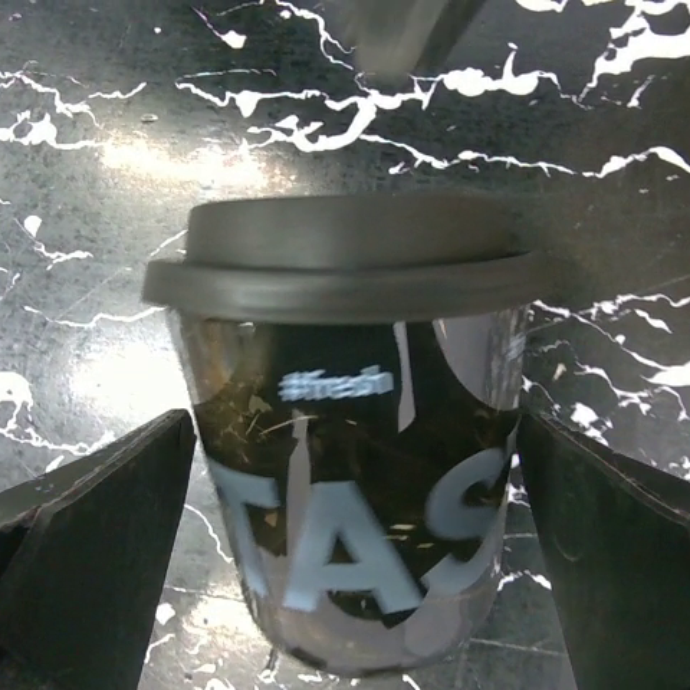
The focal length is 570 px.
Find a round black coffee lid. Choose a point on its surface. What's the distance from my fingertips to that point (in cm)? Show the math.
Where the fingertips would meet: at (354, 424), depth ≈ 14.9 cm
Round black coffee lid: at (362, 258), depth ≈ 9.7 cm
Ahead = object depth - fingertip depth = 9.7 - 14.9 = -5.2 cm
Right of the fingertips ≈ 0.2 cm
Down from the fingertips ≈ -3.5 cm
Straight-line distance = sqrt(ahead^2 + right^2 + down^2) = sqrt((-5.2)^2 + 0.2^2 + (-3.5)^2) = 6.3 cm
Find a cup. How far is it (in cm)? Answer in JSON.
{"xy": [350, 327], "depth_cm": 9.7}
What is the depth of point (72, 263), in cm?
18.7
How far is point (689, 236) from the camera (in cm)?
17.1
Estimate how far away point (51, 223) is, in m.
0.187
